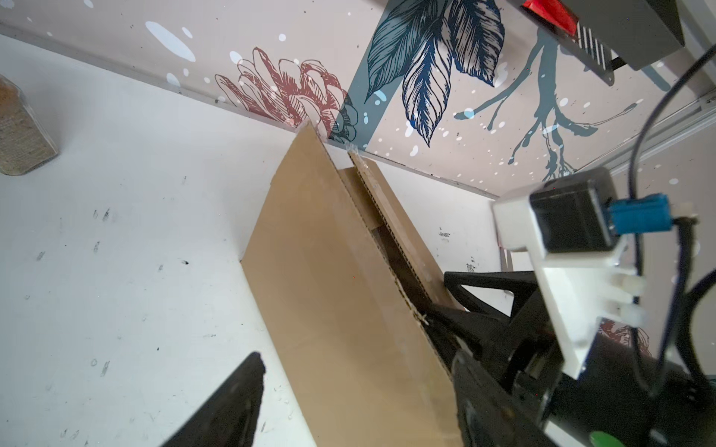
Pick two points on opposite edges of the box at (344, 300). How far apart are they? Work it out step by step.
Real size: about 19.2 cm
Opposite edges: (269, 332), (436, 263)
Size in pixels = sqrt((436 - 269)^2 + (332 - 263)^2) = 181 px
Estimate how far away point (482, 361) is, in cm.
14.5
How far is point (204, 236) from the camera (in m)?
0.325
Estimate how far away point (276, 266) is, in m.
0.236
